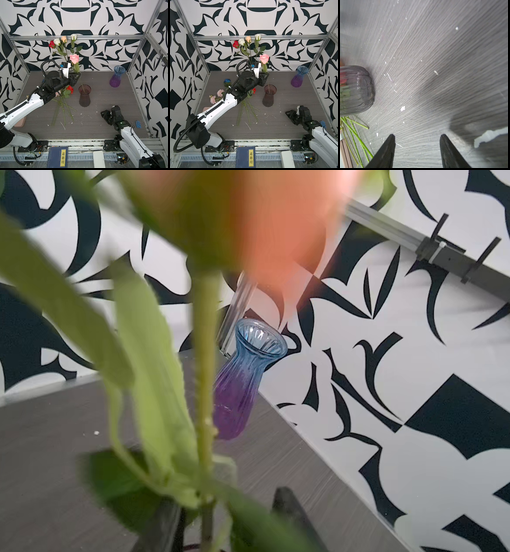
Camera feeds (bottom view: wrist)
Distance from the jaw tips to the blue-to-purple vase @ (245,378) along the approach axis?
about 0.388 m
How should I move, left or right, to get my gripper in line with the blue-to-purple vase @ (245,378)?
right
